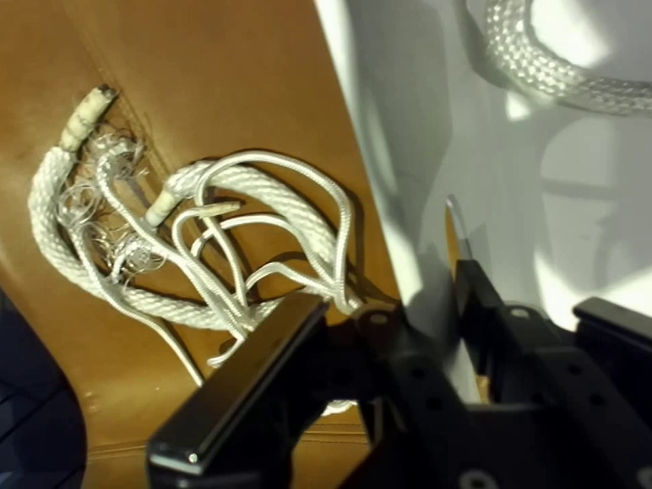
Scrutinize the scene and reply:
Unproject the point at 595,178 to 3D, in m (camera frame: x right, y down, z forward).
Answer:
(0.143, -0.035, 0.255)

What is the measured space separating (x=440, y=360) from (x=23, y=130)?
406 mm

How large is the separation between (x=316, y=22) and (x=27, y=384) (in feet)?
6.70

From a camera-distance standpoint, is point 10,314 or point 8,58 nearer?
point 8,58

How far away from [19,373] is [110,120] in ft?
6.15

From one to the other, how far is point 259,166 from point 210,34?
0.09m

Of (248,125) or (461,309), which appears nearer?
(461,309)

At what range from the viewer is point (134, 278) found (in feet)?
1.39

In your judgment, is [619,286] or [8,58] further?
[8,58]

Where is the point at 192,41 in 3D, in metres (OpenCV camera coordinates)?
(-0.083, -0.128, 0.319)

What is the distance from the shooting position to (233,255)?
0.37 m

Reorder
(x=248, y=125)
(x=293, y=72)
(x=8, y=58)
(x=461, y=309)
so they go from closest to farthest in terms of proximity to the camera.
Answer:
(x=461, y=309), (x=293, y=72), (x=248, y=125), (x=8, y=58)

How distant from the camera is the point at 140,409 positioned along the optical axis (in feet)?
1.49

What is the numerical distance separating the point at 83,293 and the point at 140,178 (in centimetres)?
13.1

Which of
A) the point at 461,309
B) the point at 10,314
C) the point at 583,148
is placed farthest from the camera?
the point at 10,314

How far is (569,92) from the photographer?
9.16 inches

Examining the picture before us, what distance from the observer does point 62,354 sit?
482mm

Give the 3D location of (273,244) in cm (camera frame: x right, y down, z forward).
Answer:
(-3.7, 0.0, 36.1)

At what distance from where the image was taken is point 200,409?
0.306 ft

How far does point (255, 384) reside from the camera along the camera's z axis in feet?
0.33

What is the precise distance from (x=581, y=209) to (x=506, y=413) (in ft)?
0.68

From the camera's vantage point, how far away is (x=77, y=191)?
0.40 metres

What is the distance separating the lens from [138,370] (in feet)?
1.49
